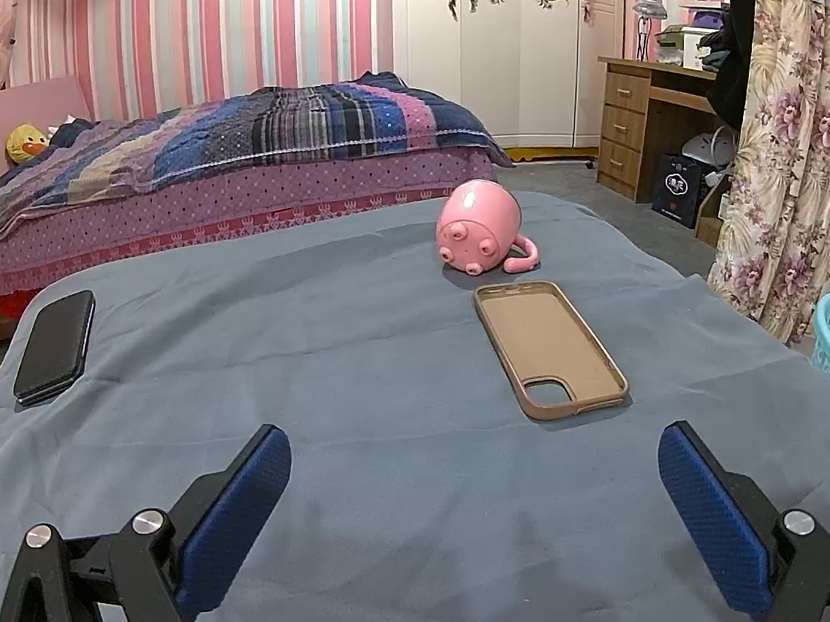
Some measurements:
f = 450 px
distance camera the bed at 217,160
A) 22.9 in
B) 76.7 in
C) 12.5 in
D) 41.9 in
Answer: D
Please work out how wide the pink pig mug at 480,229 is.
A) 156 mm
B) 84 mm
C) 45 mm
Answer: B
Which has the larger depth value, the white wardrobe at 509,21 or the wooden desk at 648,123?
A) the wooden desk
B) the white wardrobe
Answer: B
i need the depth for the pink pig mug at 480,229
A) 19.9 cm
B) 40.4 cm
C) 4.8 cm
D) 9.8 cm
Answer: B
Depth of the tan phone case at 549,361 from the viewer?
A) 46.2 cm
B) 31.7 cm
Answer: B
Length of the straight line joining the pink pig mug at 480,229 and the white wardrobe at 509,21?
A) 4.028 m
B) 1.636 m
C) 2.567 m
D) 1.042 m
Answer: C
